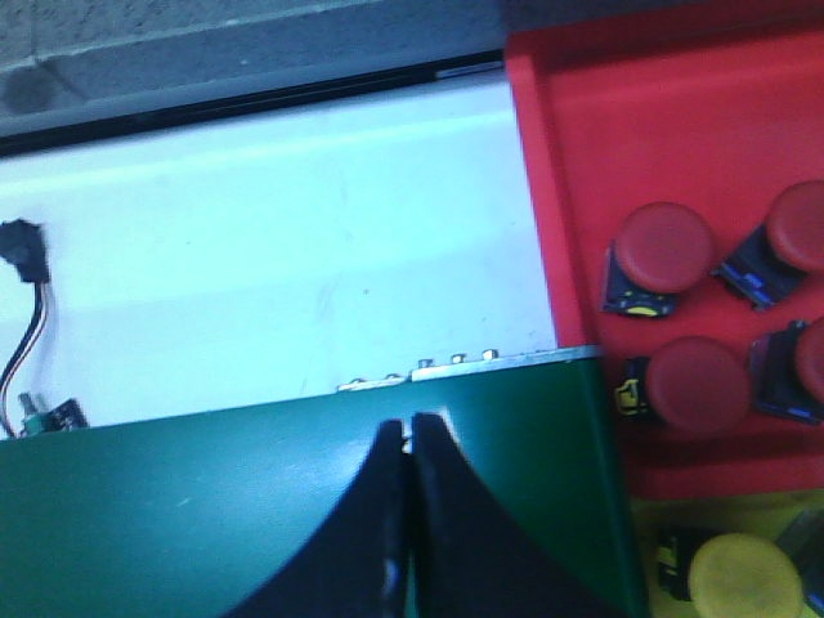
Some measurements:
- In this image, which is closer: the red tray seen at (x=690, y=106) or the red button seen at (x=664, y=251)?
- The red button
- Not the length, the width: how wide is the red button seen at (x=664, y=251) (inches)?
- 1.5 inches
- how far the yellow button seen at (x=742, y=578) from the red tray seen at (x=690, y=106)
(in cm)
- 23.4 centimeters
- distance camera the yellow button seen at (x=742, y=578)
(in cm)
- 22.8 centimeters
